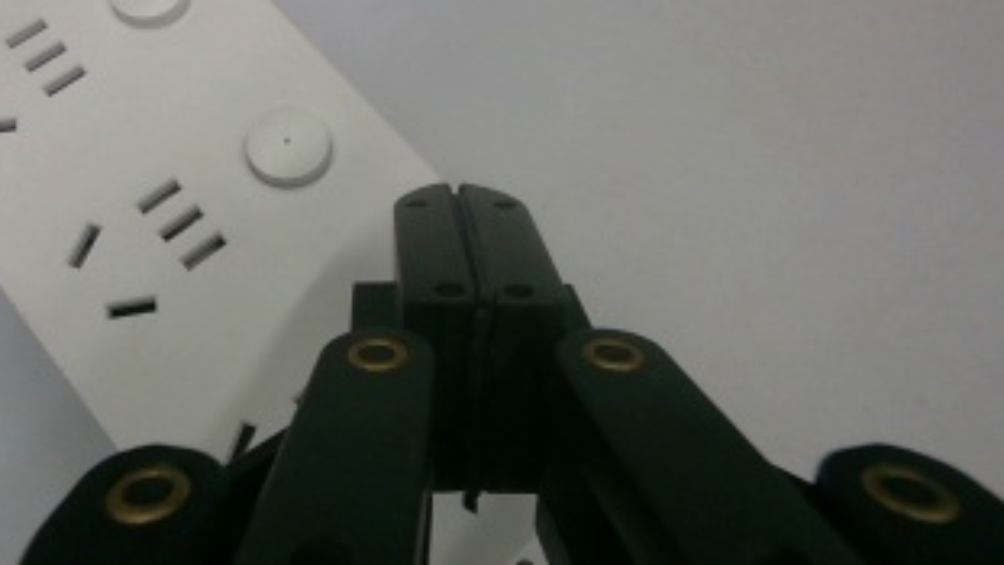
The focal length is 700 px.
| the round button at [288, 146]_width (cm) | 1.4 |
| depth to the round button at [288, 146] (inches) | 4.7 |
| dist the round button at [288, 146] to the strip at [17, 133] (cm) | 4.6 |
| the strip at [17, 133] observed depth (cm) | 11.8 |
